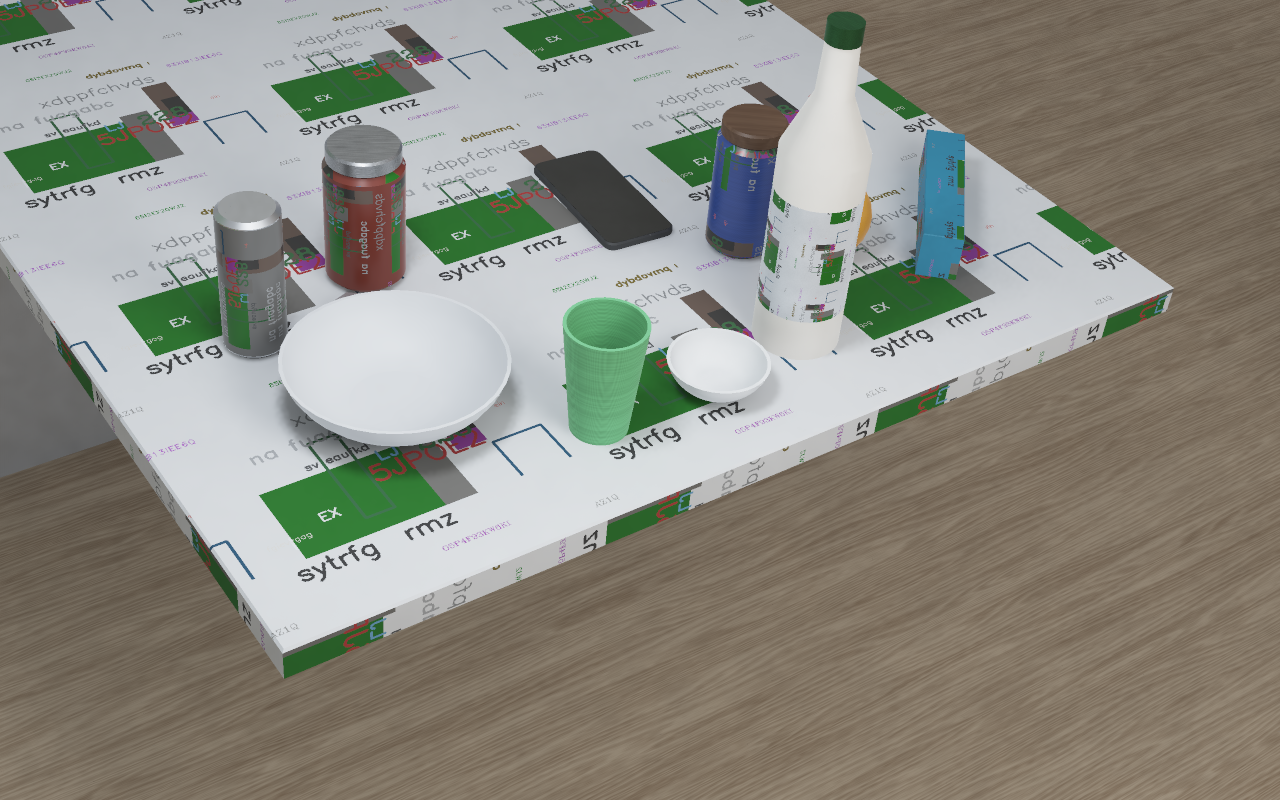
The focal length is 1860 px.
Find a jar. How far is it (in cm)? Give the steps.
Position in the image: (743, 179)
Edge pixels: (726, 255), (758, 104)
Apparent size = √((758 − 726)² + (255 − 104)²) = 154 px
Real size ≈ 13.8 cm
Depth = focal length × real size ÷ apparent size = 1860 × 13.8 ÷ 154 = 166.7 cm
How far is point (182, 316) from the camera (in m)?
1.562
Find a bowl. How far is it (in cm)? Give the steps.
Position in the image: (394, 366)
Edge pixels: (279, 368), (510, 368)
Apparent size = 510 − 279 = 231 px
Real size ≈ 18.1 cm
Depth = focal length × real size ÷ apparent size = 1860 × 18.1 ÷ 231 = 145.7 cm
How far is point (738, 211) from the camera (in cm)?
165.2
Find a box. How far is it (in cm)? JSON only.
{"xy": [941, 205], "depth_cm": 170.3}
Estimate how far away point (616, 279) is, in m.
1.651
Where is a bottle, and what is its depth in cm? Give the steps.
Position in the image: (815, 207)
Edge pixels: (773, 178), (865, 192)
Apparent size = √((865 − 773)² + (192 − 178)²) = 93 px
Real size ≈ 7.4 cm
Depth = focal length × real size ÷ apparent size = 1860 × 7.4 ÷ 93 = 148.0 cm
